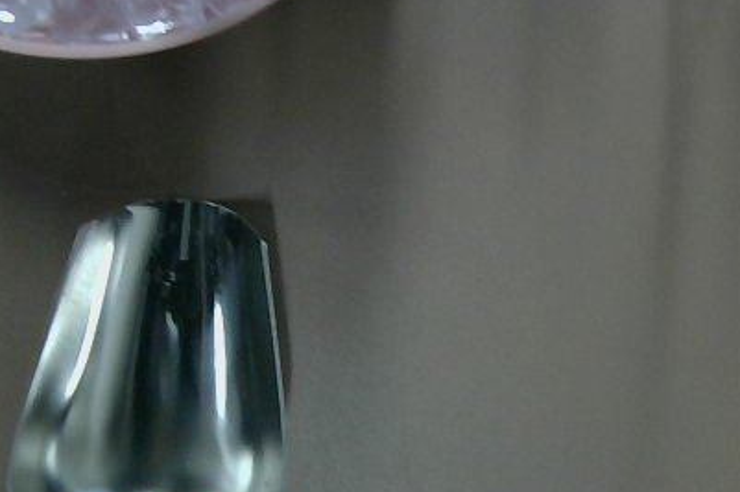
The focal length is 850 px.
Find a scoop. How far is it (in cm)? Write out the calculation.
Pixel: (146, 465)
Edges: (17, 429), (283, 429)
Span in pixels = 283 − 17 = 266 px
Physical span ≈ 9.6 cm
Depth = focal length × physical span / span in pixels = 850 × 9.6 / 266 = 30.7 cm
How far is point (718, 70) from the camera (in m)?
0.359
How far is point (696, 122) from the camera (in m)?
0.359
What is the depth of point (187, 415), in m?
0.319
